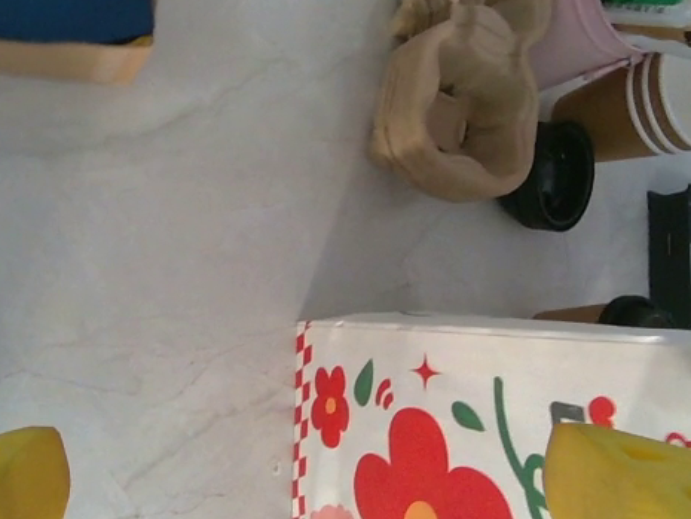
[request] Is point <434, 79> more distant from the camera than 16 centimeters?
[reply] yes
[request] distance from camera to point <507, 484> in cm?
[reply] 23 centimeters
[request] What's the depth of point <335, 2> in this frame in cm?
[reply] 43 centimeters
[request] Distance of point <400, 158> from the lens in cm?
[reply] 37 centimeters
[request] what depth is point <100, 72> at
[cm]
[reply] 31 centimeters
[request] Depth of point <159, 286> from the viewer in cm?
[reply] 34 centimeters
